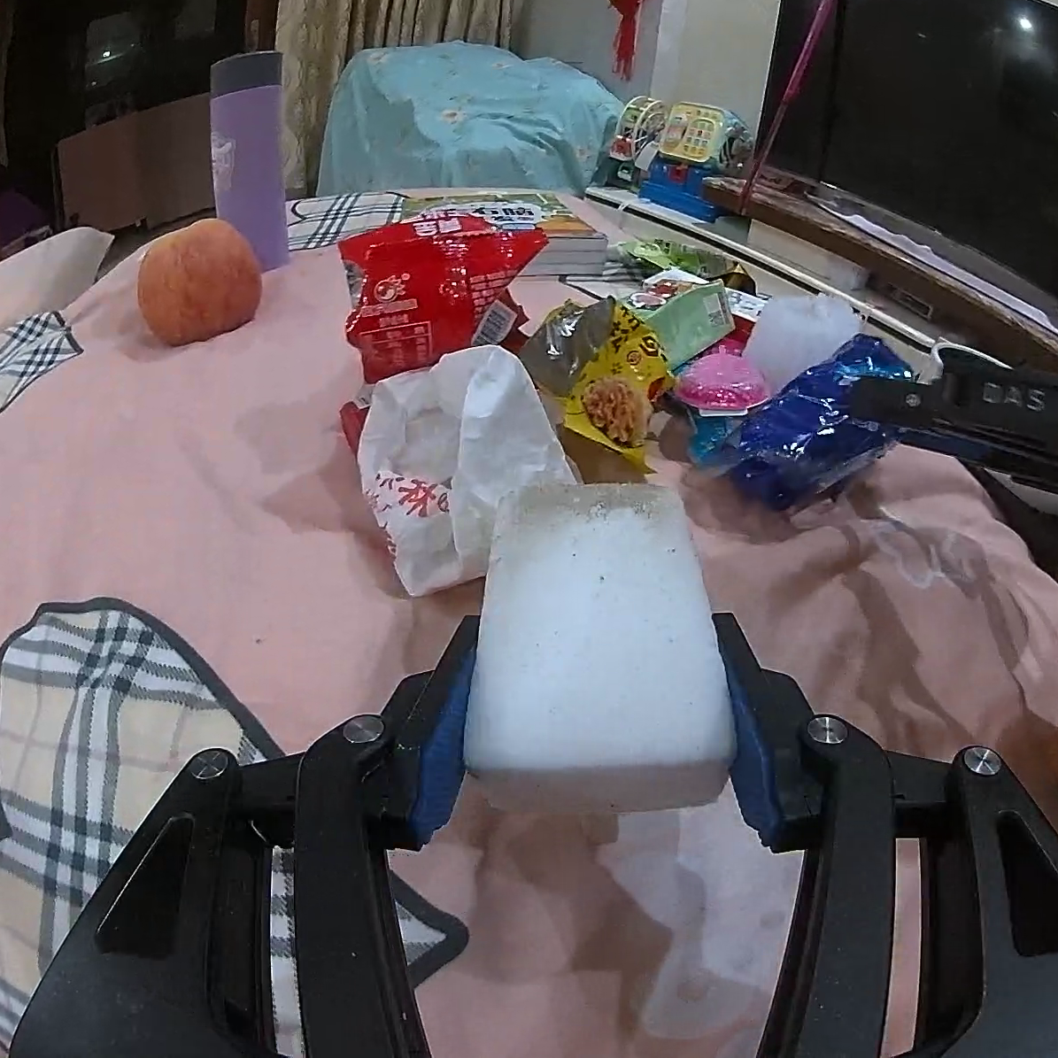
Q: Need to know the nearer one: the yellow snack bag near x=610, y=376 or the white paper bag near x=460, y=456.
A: the white paper bag
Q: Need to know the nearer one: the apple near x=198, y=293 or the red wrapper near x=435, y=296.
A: the red wrapper
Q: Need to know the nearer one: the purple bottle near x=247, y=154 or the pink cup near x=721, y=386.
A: the pink cup
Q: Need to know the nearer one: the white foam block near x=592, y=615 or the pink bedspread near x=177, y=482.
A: the white foam block
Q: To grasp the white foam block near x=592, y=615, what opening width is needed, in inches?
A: 1.9 inches
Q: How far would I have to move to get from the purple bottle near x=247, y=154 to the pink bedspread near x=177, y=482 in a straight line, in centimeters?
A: 29.7 centimeters
